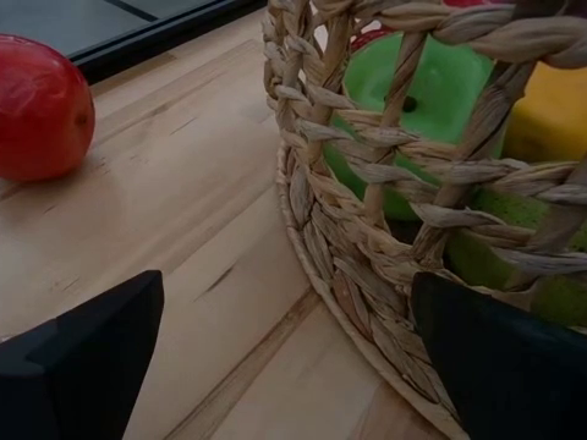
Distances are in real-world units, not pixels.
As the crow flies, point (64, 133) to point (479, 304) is 20.7 centimeters.
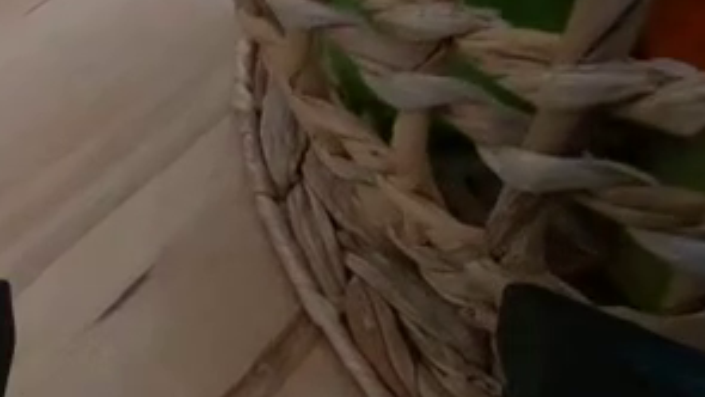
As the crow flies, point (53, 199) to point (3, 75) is 5.6 centimeters.
